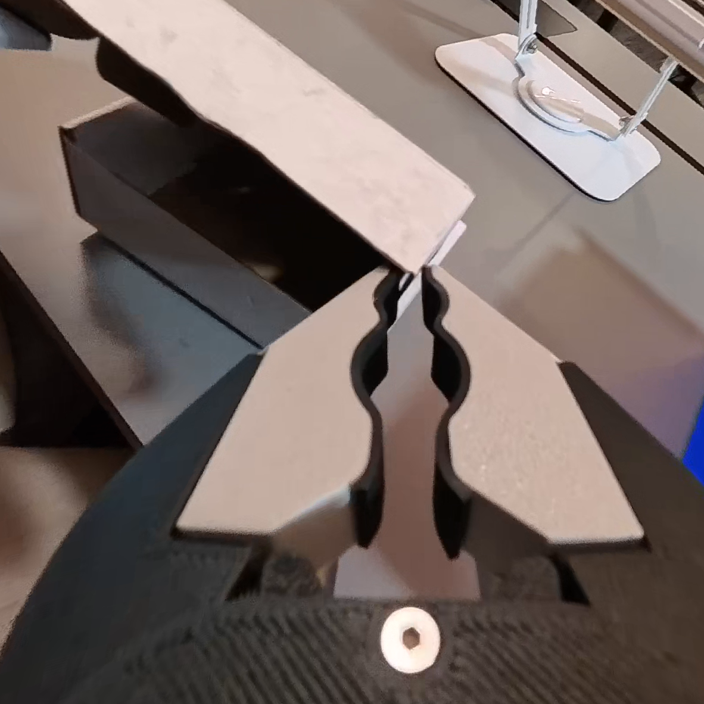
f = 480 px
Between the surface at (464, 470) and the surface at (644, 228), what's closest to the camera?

The surface at (464, 470)

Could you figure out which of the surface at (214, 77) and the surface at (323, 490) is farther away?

The surface at (214, 77)

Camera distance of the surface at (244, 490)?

Around 0.074 metres

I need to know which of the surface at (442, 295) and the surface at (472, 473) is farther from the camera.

The surface at (442, 295)

